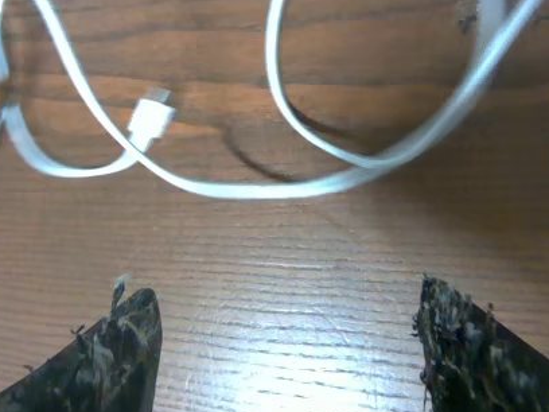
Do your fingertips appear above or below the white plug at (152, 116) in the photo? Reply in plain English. The fingertips appear below the white plug at (152, 116) in the photo.
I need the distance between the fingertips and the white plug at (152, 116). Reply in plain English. Around 14.2 centimeters to the white plug at (152, 116).
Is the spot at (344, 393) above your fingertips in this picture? No.
